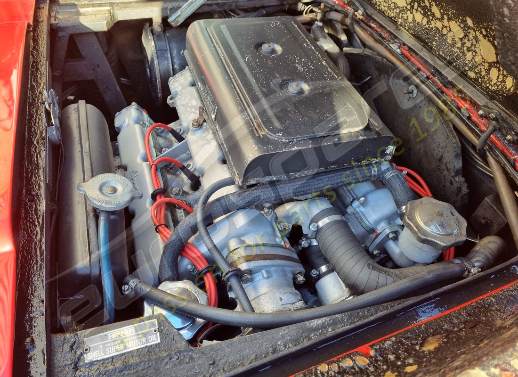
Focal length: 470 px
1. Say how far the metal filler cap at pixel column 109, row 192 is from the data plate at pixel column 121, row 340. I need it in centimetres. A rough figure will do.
23 centimetres
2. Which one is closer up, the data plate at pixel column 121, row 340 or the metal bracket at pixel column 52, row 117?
the data plate
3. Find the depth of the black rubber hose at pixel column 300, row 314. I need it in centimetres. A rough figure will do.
61 centimetres
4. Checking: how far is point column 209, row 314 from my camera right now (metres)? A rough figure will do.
0.62 metres
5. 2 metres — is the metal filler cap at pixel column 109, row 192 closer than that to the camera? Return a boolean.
true
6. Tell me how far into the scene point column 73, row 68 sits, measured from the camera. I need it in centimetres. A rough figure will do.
107 centimetres
